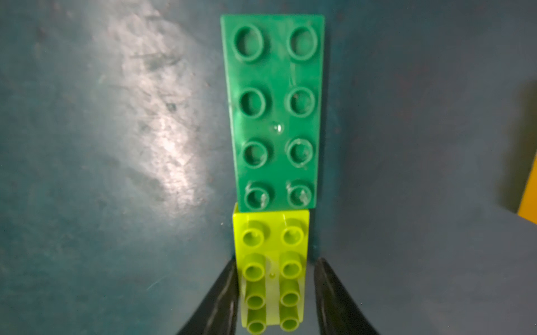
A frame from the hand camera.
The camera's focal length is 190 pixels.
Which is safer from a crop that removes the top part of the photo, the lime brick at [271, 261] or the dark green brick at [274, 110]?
The lime brick
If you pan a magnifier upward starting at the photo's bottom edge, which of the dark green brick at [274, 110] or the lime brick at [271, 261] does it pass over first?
The lime brick
